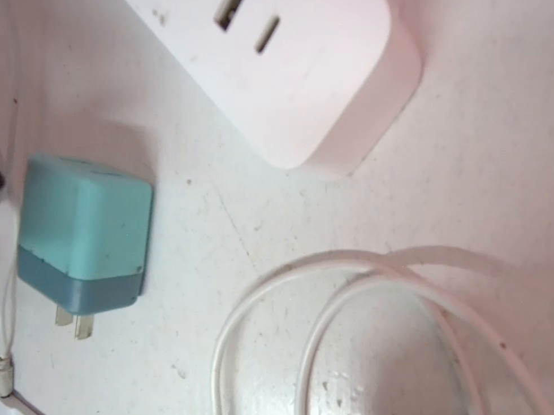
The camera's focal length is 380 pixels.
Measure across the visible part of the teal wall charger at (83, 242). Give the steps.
True size ≈ 4.8 cm
Edges: (19, 235), (147, 249)
Apparent size = √((147 − 19)² + (249 − 235)²) = 129 px
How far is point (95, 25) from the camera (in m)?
0.146
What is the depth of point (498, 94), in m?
0.086
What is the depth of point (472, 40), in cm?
8.7
